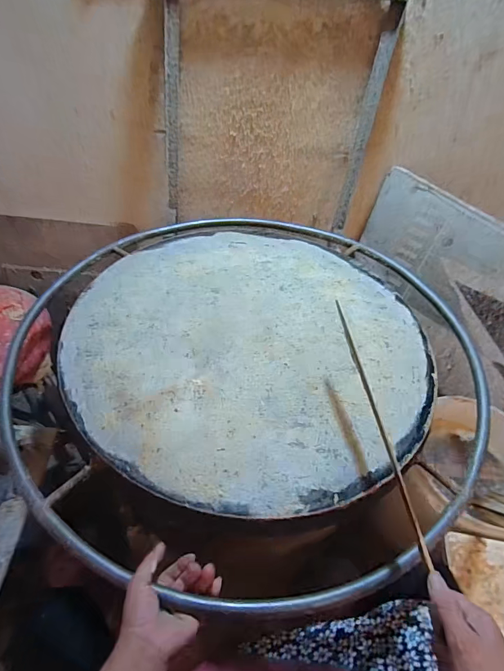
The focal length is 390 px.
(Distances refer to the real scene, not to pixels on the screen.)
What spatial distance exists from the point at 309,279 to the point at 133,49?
614mm

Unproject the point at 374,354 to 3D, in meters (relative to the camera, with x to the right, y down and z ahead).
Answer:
(0.213, 0.036, 0.698)

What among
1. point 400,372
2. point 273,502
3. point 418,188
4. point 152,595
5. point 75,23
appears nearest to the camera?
point 152,595

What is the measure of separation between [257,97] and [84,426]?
79.8cm

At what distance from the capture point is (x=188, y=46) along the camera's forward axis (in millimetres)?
834

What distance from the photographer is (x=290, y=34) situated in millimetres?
828

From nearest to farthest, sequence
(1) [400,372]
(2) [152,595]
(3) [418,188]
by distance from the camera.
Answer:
(2) [152,595] → (1) [400,372] → (3) [418,188]

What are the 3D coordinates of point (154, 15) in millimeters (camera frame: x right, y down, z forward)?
(-196, -633, 807)

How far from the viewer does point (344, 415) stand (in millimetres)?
602

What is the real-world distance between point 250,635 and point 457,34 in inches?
45.35

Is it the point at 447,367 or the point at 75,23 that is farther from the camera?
the point at 447,367

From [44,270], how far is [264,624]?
1120mm

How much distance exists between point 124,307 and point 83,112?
22.13 inches

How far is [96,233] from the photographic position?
118.3 cm

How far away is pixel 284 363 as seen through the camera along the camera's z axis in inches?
26.05

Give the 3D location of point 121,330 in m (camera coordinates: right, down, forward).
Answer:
(-0.230, -0.006, 0.682)

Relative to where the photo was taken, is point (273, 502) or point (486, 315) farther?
point (486, 315)

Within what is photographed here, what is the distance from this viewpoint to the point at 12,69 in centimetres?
90.6

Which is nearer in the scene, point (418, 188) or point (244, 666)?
point (244, 666)

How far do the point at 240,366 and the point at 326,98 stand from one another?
2.196 ft

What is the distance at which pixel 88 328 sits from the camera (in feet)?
2.221

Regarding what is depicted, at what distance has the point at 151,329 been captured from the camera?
2.256ft

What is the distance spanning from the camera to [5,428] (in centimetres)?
56.2
